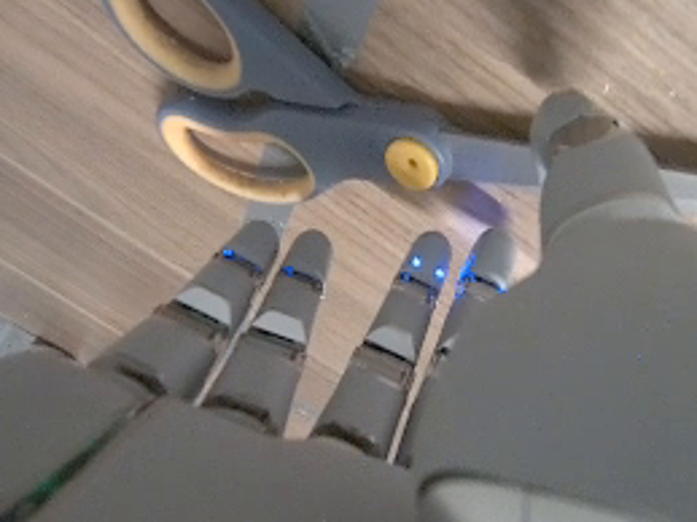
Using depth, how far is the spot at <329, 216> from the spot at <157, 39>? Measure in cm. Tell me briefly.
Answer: approx 8 centimetres
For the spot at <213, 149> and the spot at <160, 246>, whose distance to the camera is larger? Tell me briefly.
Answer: My answer is the spot at <160, 246>.
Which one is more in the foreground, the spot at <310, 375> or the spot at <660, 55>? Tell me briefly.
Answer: Looks like the spot at <660, 55>.
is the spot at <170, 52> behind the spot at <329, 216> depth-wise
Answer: No.
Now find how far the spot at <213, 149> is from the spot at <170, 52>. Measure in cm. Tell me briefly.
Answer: My estimate is 5 centimetres.
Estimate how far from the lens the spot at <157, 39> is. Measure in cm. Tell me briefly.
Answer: 20 centimetres.
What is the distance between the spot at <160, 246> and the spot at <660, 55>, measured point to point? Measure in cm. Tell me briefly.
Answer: They're about 27 centimetres apart.
